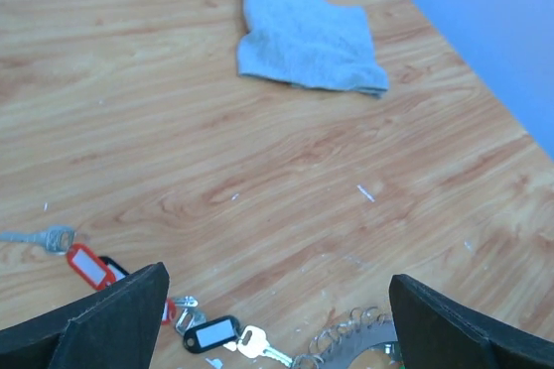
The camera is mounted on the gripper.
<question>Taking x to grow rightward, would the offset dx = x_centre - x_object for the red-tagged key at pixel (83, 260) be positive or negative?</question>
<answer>Positive</answer>
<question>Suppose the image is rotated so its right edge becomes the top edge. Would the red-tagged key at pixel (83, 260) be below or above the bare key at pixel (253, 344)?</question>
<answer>Below</answer>
